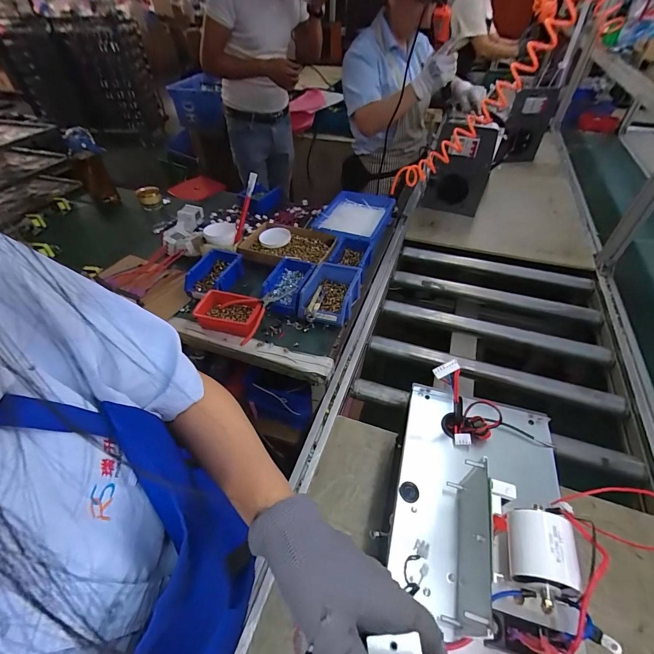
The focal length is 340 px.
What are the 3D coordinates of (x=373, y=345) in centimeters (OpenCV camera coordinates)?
(12.3, 4.8, 88.6)

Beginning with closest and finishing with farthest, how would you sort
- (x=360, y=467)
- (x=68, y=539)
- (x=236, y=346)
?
1. (x=68, y=539)
2. (x=360, y=467)
3. (x=236, y=346)

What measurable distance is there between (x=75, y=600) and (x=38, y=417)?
0.103m

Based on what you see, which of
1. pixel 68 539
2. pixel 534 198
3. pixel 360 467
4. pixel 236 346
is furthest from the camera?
pixel 534 198

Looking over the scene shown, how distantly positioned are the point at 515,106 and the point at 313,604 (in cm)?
191.0

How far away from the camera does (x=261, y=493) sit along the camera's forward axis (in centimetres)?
27.2

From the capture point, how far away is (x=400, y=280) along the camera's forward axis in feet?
3.547

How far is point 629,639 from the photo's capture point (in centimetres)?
46.9

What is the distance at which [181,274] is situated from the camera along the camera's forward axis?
102.5cm

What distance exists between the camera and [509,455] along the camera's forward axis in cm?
48.5

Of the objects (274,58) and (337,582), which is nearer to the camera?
(337,582)

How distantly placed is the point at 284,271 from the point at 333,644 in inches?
33.21

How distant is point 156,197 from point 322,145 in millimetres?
1070

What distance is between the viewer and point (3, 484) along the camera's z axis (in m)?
0.172

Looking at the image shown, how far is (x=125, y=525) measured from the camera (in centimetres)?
23.2

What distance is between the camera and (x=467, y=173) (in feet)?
3.913

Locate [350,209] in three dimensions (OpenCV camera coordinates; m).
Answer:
(0.085, -0.424, 1.220)

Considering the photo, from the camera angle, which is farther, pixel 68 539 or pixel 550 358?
pixel 550 358

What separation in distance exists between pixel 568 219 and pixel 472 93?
0.562 m

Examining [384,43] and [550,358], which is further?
[384,43]

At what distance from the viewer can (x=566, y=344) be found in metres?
0.876

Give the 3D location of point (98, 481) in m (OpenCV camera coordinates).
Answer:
(-0.149, 0.101, 0.220)

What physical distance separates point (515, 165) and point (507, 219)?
0.521 meters
